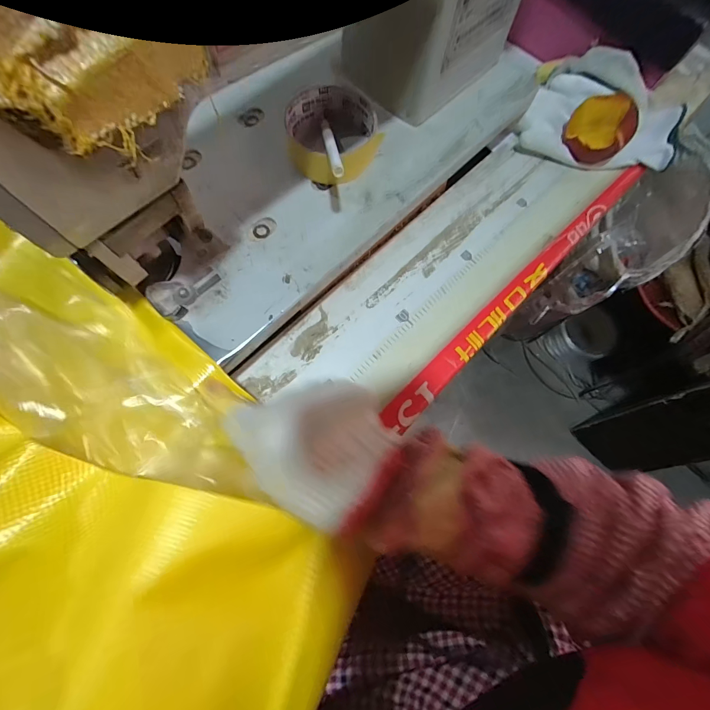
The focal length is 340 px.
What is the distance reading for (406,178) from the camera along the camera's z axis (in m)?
0.321

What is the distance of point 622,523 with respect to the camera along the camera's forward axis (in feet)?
0.642

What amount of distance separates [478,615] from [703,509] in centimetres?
19.2

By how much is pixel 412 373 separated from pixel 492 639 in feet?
0.754

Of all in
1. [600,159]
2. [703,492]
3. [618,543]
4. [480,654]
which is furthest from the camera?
[703,492]

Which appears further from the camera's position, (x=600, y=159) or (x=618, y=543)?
(x=600, y=159)

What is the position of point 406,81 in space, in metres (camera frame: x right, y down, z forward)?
(0.047, -0.247, 0.311)

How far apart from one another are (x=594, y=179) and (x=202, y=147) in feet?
1.421

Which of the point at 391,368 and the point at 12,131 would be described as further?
the point at 391,368

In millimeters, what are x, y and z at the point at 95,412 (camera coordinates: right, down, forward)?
(-179, 40, 238)

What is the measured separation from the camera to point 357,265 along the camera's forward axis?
1.160 ft

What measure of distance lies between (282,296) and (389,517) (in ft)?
0.593

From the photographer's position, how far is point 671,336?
2.493ft

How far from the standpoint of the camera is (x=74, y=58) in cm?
12.2

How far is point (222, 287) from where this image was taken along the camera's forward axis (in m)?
0.278

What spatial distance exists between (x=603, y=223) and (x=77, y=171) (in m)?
0.748

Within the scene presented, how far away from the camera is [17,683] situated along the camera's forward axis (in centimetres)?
15.9

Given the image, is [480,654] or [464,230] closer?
[480,654]

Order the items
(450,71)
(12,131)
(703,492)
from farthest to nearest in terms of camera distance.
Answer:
(703,492) > (450,71) > (12,131)

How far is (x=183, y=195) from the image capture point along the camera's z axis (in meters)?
0.223

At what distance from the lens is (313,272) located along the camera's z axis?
0.941 feet

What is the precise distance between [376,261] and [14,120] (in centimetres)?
27.3

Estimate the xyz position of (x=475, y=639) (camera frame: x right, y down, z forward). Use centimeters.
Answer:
(10.0, 23.7, 28.6)
